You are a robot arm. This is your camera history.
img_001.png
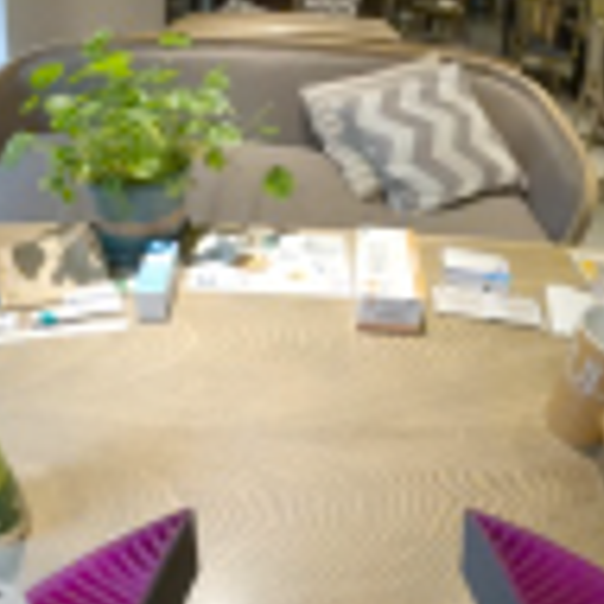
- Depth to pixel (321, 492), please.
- 0.46 metres
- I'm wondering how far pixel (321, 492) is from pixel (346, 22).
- 2.90 metres
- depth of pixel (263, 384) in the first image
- 0.57 metres
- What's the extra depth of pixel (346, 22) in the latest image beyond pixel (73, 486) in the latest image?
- 2.34 metres
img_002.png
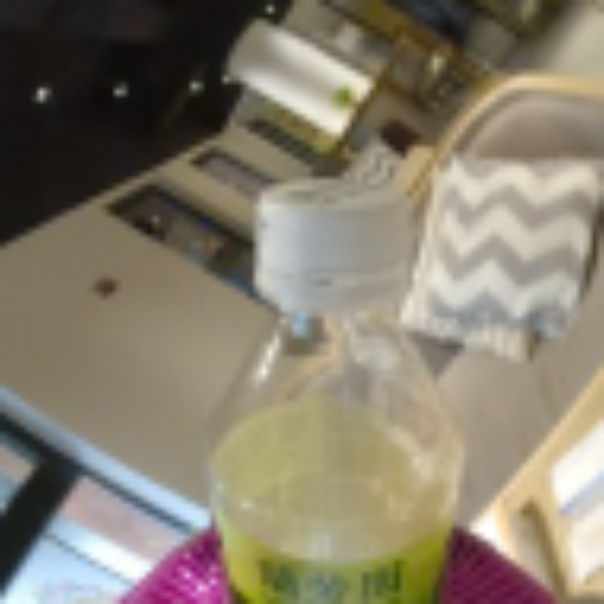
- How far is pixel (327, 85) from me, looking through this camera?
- 4.84 metres
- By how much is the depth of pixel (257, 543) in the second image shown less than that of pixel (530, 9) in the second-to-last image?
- 5.18 metres
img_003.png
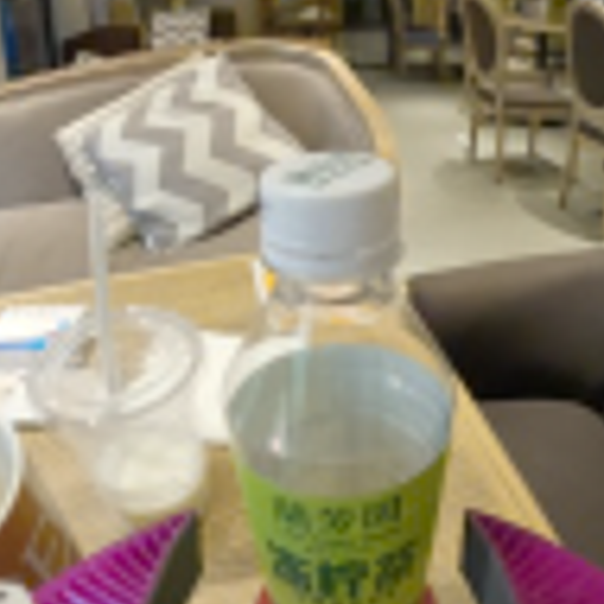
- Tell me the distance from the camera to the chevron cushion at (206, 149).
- 1.12 metres
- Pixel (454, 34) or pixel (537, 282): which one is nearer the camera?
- pixel (537, 282)
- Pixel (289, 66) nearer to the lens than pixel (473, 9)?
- yes
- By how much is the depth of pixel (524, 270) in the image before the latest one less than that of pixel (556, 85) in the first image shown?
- 4.02 metres
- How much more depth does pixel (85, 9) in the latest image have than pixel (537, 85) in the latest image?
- 1.63 metres
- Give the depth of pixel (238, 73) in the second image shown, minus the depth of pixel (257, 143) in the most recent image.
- 3.78 metres
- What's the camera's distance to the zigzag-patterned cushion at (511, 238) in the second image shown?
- 1.13 metres
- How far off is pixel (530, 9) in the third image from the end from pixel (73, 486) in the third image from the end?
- 6.57 metres
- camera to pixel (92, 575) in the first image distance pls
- 0.11 metres
